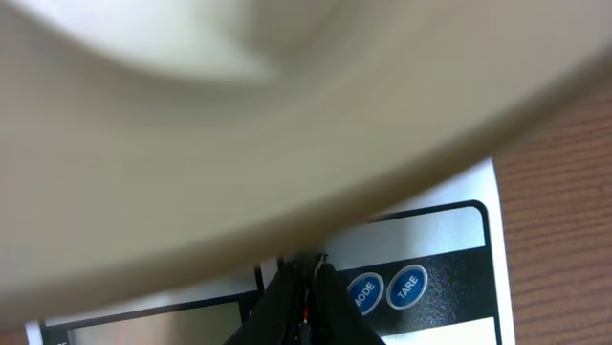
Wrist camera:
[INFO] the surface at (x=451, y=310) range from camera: 10 cm
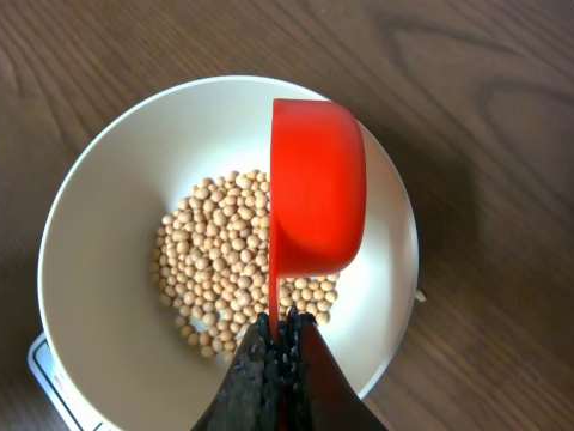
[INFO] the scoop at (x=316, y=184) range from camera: 10 cm
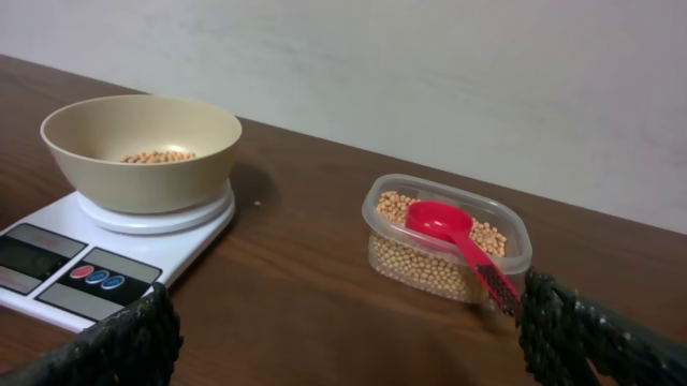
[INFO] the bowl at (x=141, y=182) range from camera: 28 cm
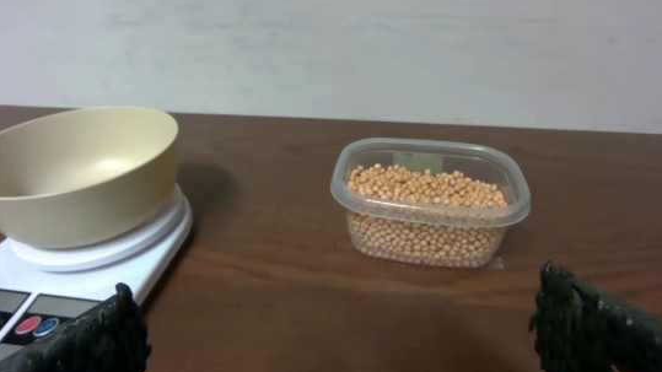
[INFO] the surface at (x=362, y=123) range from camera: 61 cm
